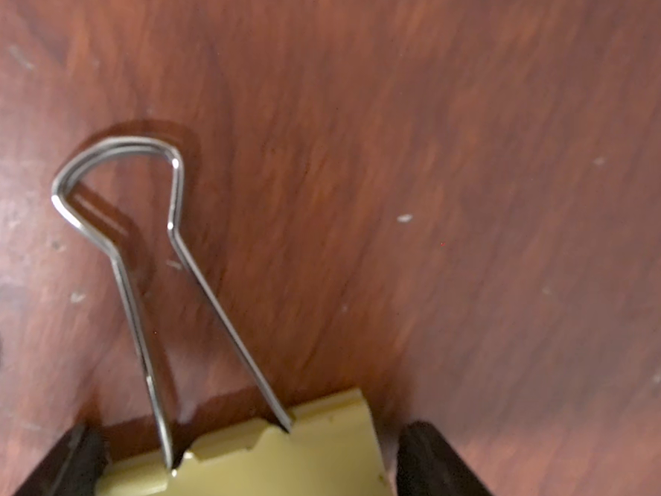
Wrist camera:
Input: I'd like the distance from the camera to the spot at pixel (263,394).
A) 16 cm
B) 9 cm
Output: B)
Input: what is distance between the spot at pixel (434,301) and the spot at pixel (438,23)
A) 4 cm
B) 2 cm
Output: A)
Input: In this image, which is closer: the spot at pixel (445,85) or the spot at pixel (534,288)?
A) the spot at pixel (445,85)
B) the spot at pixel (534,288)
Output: A)
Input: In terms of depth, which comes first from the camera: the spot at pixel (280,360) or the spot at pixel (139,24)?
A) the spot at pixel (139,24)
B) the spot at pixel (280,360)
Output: A)
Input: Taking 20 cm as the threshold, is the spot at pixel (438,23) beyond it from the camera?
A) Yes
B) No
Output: B)
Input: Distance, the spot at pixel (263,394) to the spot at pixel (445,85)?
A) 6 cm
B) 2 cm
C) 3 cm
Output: A)
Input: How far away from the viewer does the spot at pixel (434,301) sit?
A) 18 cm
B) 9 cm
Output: B)
